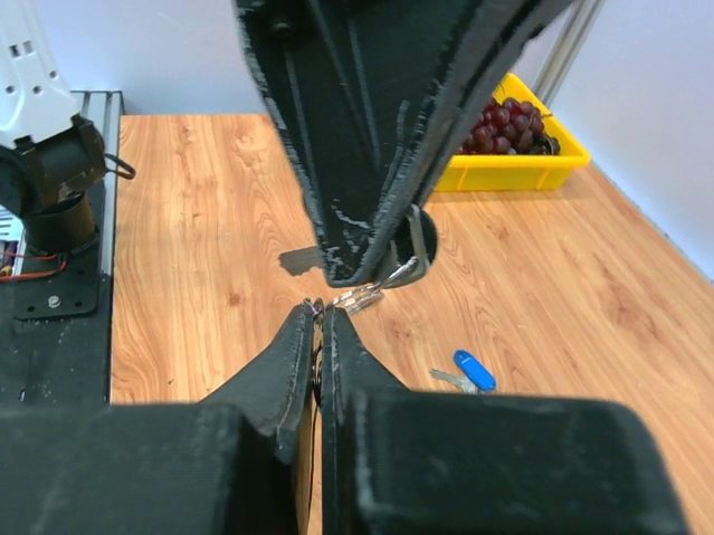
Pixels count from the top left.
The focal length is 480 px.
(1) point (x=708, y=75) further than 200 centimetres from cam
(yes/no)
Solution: No.
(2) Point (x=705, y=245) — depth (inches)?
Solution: 26 inches.
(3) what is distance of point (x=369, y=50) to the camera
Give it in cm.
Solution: 12 centimetres.
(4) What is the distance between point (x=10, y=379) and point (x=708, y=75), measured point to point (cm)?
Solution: 86 centimetres.
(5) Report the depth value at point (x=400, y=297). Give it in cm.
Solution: 52 centimetres.
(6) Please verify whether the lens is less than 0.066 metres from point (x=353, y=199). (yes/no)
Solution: No.
